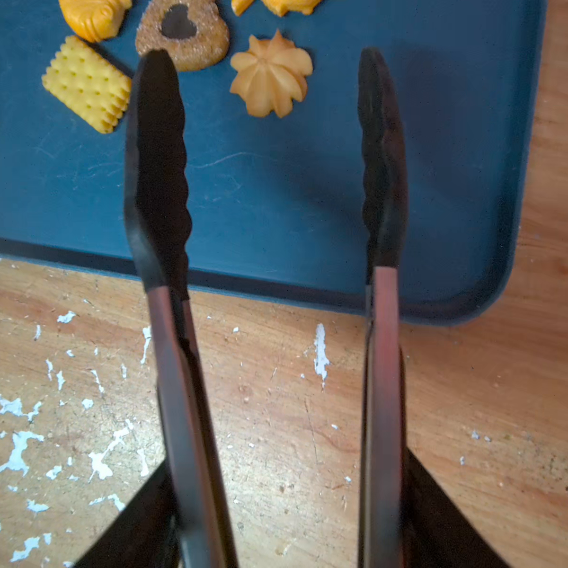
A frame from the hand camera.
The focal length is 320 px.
**If the image were mistakenly rotated a full 360 degrees, which side of centre would the heart cookie at (185, 30) land on, left or right?**
left

**I want a half-size crop that excludes the heart cookie at (185, 30). Which half do I discard, right or left?**
left

